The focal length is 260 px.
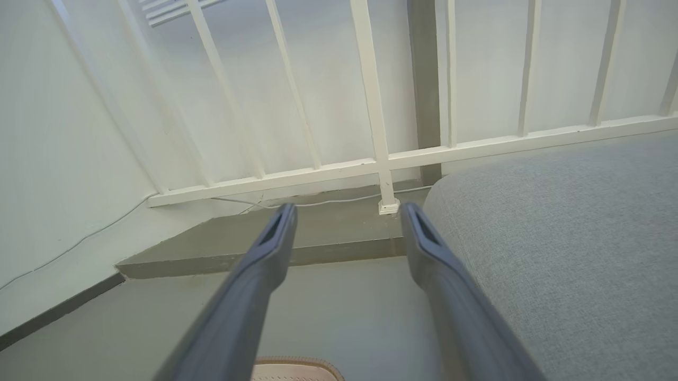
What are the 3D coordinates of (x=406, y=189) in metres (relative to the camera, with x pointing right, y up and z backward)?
(0.249, 0.006, -0.944)

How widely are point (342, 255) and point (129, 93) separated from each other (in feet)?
2.760

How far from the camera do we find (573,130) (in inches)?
25.88

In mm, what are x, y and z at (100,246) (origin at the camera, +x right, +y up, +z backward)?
(-821, -192, -863)

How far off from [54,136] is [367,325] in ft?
3.312

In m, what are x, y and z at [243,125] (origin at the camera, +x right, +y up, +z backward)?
(-0.280, 0.193, -0.760)

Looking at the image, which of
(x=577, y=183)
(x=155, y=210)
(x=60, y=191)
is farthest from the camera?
(x=155, y=210)

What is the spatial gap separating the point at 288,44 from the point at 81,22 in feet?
1.910

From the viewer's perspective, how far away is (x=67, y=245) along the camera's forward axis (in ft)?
2.588

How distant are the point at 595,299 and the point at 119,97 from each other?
3.717 ft

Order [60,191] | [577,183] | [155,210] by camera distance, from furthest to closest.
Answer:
1. [155,210]
2. [60,191]
3. [577,183]

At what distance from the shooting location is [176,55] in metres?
0.858

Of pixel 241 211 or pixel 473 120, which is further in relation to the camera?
pixel 241 211

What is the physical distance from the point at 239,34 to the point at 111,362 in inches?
41.14

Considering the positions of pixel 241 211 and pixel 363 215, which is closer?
pixel 363 215

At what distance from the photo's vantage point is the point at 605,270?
22.7cm

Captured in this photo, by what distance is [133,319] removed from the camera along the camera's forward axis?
2.538 feet

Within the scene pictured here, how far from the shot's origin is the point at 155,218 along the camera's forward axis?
0.950m

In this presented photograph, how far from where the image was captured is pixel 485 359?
5.3cm

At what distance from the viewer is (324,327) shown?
62.4cm

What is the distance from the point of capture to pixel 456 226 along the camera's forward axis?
1.204 ft

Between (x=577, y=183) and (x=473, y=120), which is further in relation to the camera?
(x=473, y=120)

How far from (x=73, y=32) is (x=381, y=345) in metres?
1.123
